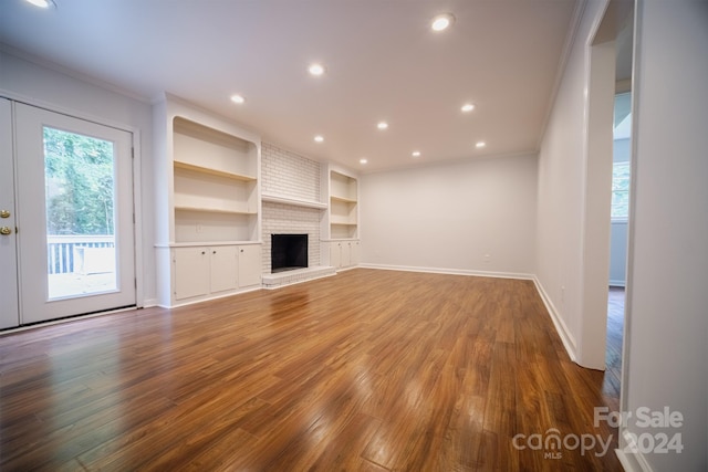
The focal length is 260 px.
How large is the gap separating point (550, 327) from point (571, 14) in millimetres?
2747

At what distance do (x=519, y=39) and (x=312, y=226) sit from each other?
491 cm

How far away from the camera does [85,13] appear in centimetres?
205

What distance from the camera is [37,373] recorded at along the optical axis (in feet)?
5.92

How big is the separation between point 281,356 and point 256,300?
198 centimetres

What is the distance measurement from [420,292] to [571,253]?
233cm

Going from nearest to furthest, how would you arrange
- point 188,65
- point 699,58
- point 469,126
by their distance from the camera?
1. point 699,58
2. point 188,65
3. point 469,126

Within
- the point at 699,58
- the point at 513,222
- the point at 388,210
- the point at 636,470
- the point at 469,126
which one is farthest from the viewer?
the point at 388,210

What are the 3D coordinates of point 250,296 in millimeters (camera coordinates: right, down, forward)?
(-1593, 937, 4031)

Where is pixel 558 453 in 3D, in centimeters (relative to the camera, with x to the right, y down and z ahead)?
(88, 94, 113)

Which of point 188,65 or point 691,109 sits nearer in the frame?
point 691,109

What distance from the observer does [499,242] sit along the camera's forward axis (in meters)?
5.87

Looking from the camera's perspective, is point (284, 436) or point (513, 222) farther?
point (513, 222)

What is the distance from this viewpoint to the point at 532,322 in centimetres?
284

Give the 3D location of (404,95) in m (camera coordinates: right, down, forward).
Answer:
(0.63, -1.76, 3.28)

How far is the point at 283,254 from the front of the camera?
5.84 metres

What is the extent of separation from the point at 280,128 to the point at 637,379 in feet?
15.7

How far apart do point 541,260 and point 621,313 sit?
138 cm

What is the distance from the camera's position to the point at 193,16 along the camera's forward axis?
207 centimetres

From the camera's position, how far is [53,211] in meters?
2.79

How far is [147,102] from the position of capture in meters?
3.47

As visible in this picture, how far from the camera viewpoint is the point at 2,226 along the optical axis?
2.49 metres

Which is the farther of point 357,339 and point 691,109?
point 357,339
